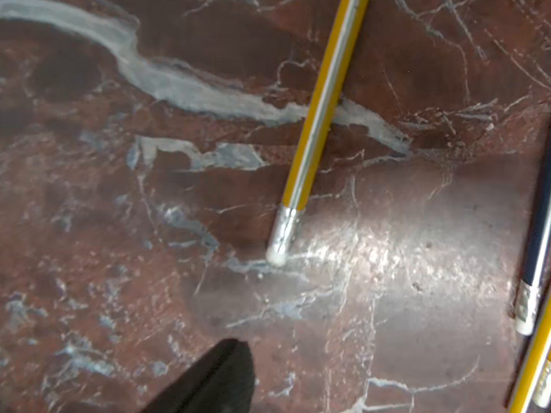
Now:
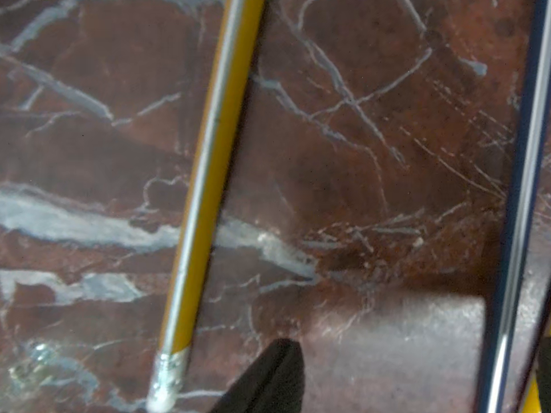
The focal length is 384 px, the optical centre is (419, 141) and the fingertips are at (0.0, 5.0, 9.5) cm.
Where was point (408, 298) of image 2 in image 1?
[478, 174]
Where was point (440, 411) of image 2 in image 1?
[496, 272]
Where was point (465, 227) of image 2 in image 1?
[526, 116]
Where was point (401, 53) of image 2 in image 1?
out of view
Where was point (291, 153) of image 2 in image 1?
[400, 45]
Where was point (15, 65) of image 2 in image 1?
out of view
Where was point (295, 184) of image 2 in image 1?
[400, 72]
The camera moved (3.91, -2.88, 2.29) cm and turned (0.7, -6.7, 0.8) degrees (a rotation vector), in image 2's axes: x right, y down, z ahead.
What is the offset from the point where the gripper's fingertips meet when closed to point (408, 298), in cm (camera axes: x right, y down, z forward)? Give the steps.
Match in image 1: (478, 174)
Lens distortion: small
With the camera's turn undone = (478, 174) rotated by (-0.7, 6.7, -0.8) degrees = (526, 178)
Parallax in y = 178 - 298 = -120 px
Pixels from centre = 178 - 141 = 37 px
Depth = (focal length * move down - pixels from centre * move ahead) / parallax = (384 * (-2.88) - 37 * 2.29) / (-120) = (-1105.92 - 84.73) / (-120) = -1190.65 / (-120) = 9.9 cm
Right of the camera ≈ -0.3 cm
Down from the camera ≈ 3.8 cm
Offset = (right, down, depth) - fingertips = (-0.3, 3.8, 9.9) - (0.0, 5.0, 9.5) = (-0.3, -1.2, 0.4) cm
If I closed now, would that point be between the fingertips? maybe
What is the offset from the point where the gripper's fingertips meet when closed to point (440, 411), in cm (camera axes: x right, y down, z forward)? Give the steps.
Match in image 1: (496, 272)
Lens distortion: small
With the camera's turn undone = (496, 272) rotated by (-0.7, 6.7, -0.8) degrees = (546, 280)
Parallax in y = 280 - 411 = -131 px
Pixels from centre = 280 - 141 = 139 px
Depth = (focal length * move down - pixels from centre * move ahead) / parallax = (384 * (-2.88) - 139 * 2.29) / (-131) = (-1105.92 - 318.31) / (-131) = -1424.23 / (-131) = 10.9 cm
Right of the camera ≈ 0.6 cm
Down from the camera ≈ 7.2 cm
Offset = (right, down, depth) - fingertips = (0.6, 7.2, 10.9) - (0.0, 5.0, 9.5) = (0.6, 2.2, 1.4) cm
If I closed now, would that point be between the fingertips? no
